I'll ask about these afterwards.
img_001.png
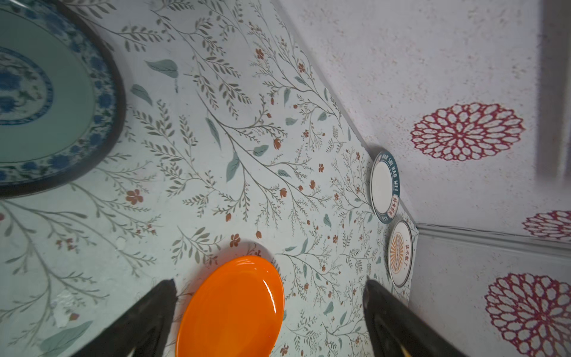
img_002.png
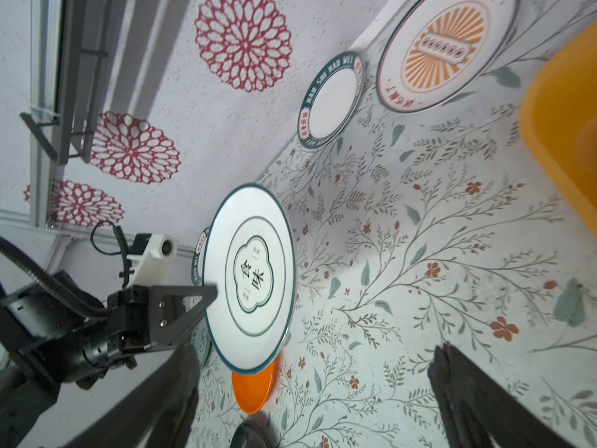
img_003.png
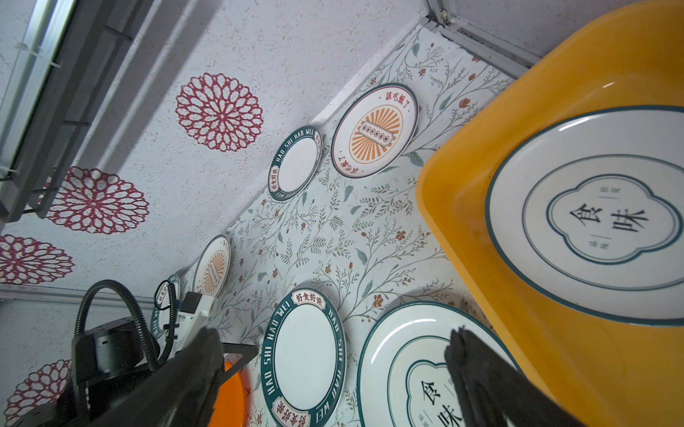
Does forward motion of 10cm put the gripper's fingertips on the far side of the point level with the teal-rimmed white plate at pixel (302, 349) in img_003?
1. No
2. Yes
1. No
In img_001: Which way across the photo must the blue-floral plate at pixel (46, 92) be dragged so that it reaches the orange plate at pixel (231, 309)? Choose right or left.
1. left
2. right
2. right
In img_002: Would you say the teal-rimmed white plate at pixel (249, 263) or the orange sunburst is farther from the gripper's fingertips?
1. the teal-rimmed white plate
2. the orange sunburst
2. the orange sunburst
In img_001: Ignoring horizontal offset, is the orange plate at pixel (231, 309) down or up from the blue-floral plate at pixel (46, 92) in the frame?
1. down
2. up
1. down
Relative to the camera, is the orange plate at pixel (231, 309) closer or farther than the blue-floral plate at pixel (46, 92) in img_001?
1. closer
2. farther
2. farther
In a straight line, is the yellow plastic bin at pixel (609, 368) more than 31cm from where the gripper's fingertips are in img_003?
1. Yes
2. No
2. No
